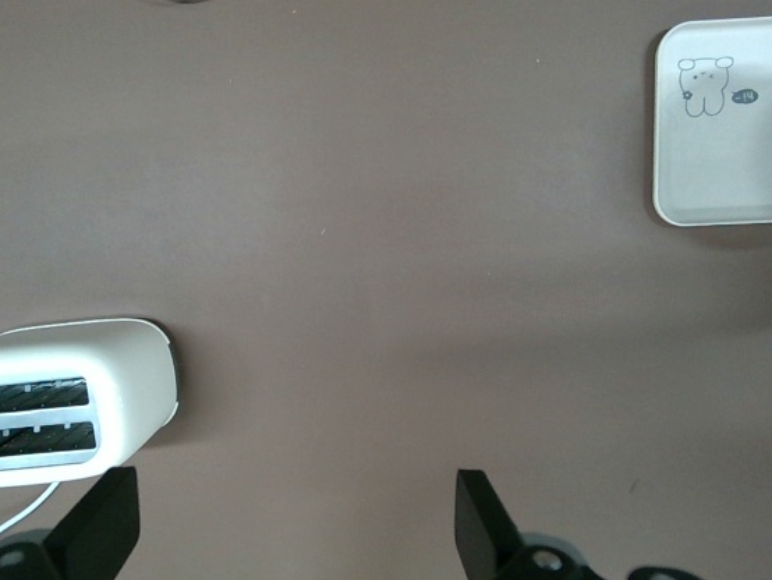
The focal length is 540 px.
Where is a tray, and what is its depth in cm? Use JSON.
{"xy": [714, 62], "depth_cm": 59.7}
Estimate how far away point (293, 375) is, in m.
0.646
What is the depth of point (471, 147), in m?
0.617
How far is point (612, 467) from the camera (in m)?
0.651
